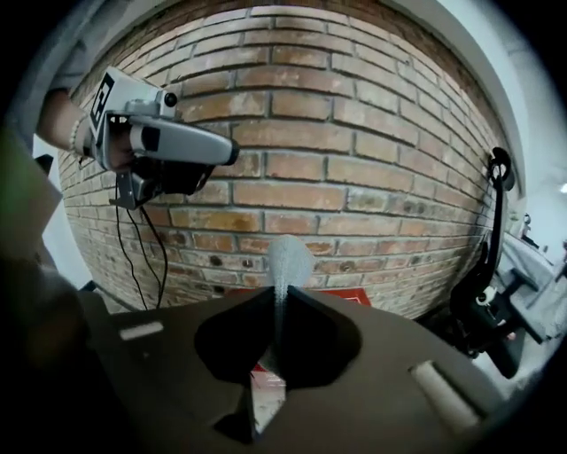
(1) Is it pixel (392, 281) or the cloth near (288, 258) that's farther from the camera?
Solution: pixel (392, 281)
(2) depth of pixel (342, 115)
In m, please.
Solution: 0.212
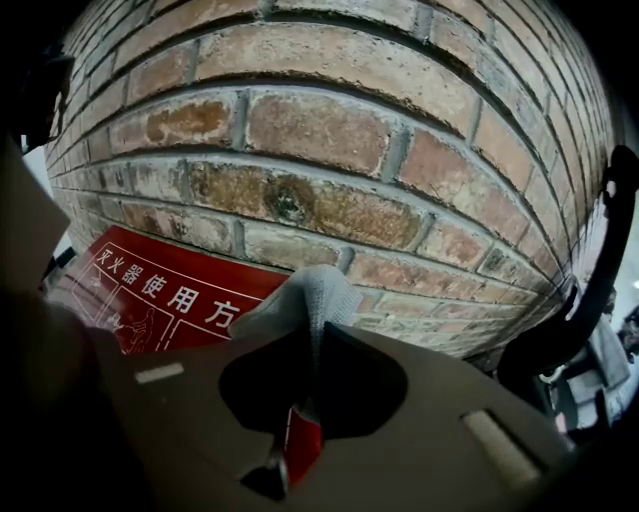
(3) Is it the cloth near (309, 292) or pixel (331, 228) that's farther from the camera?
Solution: pixel (331, 228)
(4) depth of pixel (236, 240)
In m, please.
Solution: 0.154
